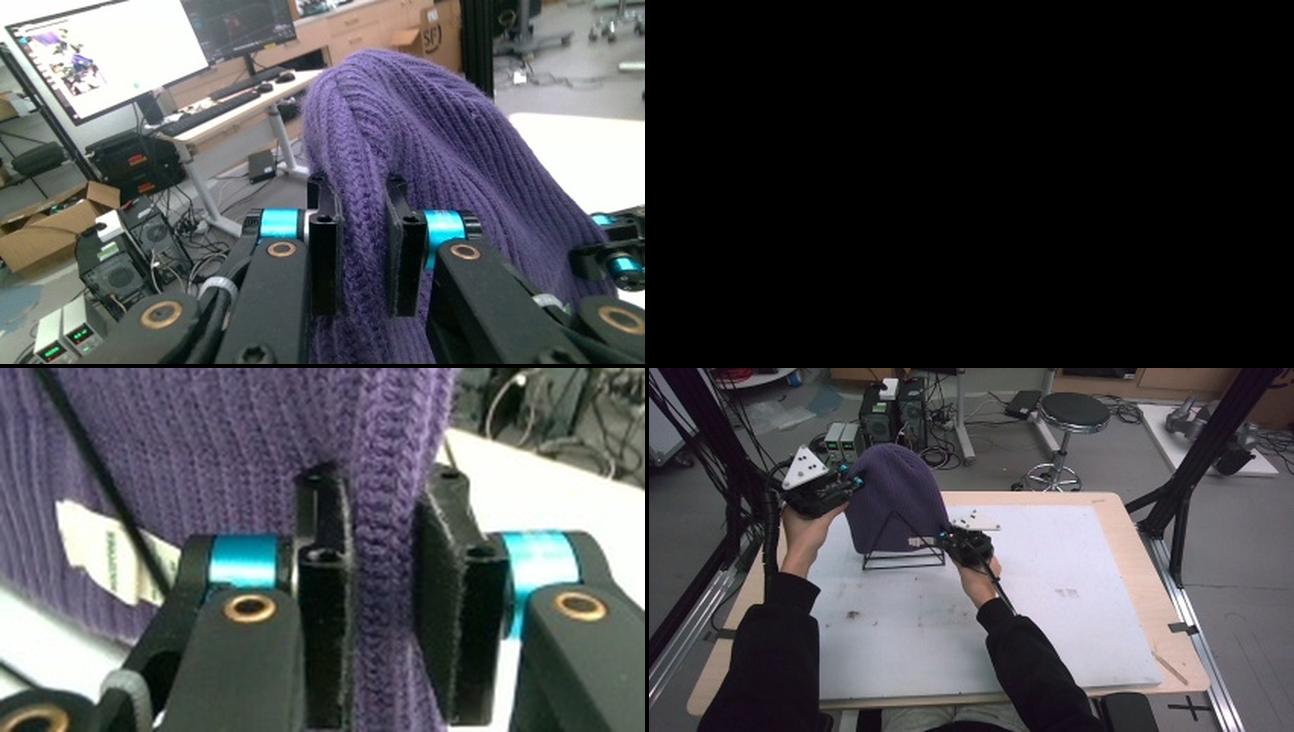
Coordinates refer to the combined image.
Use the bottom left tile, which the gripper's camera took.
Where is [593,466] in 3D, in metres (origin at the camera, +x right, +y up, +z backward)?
(0.680, 0.211, -1.509)

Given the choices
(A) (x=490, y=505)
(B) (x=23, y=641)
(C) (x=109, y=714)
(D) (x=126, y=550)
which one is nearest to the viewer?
(C) (x=109, y=714)

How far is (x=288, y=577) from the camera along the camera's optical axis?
83 millimetres

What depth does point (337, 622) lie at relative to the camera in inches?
3.21

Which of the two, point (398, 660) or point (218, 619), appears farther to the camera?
point (398, 660)

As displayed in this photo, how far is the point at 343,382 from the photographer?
0.302 feet

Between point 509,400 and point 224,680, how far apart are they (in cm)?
160.3

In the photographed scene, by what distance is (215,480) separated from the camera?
0.132 meters

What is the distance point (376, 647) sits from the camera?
0.355 ft

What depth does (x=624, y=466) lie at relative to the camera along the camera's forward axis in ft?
4.967

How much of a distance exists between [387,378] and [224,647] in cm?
4.9

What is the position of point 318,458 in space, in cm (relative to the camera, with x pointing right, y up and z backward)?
(-0.1, 1.7, -11.3)

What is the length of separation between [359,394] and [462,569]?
0.032 metres

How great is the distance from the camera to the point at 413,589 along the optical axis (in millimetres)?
100

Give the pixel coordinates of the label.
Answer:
[98, 555]

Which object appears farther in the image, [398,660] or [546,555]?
[398,660]

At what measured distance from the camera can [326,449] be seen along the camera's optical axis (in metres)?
0.109

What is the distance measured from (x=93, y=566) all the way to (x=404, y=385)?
11.0 cm
